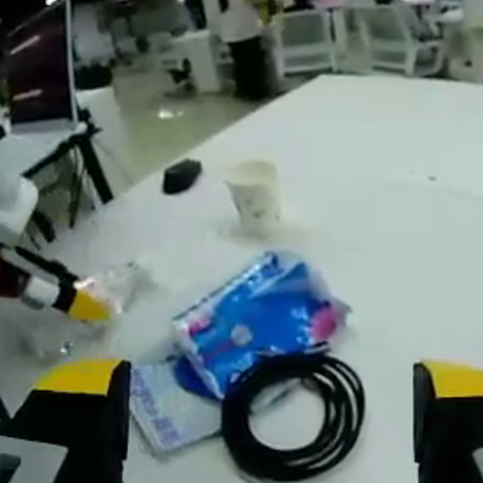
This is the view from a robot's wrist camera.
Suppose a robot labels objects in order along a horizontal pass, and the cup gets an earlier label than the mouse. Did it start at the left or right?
right
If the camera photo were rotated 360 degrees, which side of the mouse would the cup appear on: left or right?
right
